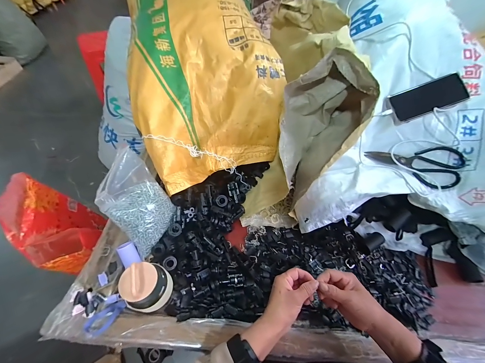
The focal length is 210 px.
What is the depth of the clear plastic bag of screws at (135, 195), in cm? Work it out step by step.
Endpoints: (127, 146), (143, 258)
Physical size ≈ 24.8 cm
Size in pixels = √((143 − 127)² + (258 − 146)²) = 113 px
Depth = focal length × physical size ÷ size in pixels = 210 × 24.8 ÷ 113 = 46.1 cm
